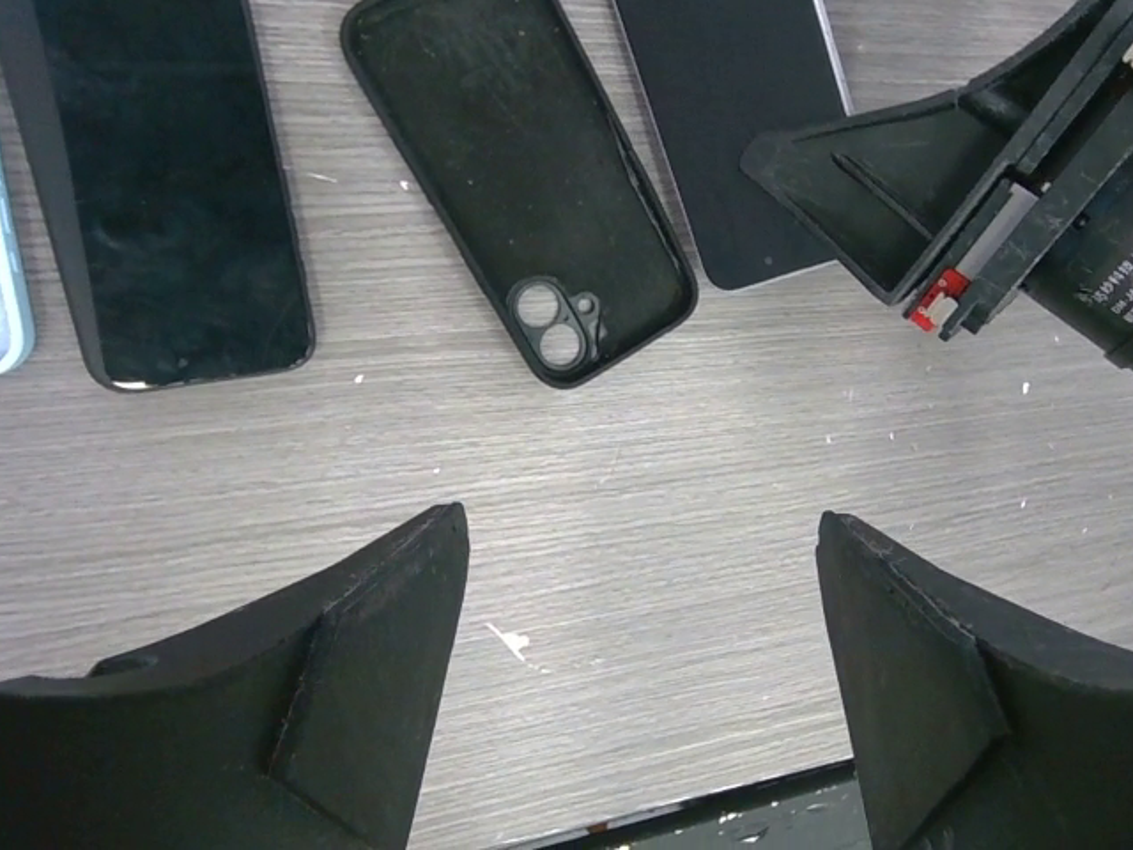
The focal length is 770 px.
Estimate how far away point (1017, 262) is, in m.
0.208
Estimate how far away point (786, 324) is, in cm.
33.6
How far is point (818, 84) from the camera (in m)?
0.299
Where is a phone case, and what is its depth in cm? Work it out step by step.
Location: (473, 69)
Edges: (440, 212), (612, 110)
Apparent size = √((612 − 440)² + (212 − 110)²) = 200 px
Actual size ≈ 7.5 cm
Distance = focal length × actual size / apparent size = 770 × 7.5 / 200 = 28.9 cm
